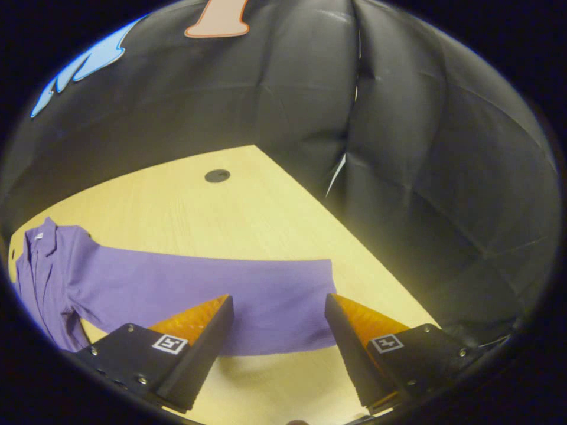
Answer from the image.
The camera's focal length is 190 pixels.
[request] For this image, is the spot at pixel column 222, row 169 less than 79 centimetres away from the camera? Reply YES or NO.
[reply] YES.
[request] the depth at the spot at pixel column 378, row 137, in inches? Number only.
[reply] 17.6
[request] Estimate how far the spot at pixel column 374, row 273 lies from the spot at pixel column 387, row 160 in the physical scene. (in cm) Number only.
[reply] 39.2
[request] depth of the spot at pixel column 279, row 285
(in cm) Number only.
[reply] 18.3
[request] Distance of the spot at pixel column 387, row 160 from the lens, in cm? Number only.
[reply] 45.2
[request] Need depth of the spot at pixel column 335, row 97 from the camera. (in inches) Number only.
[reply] 18.0
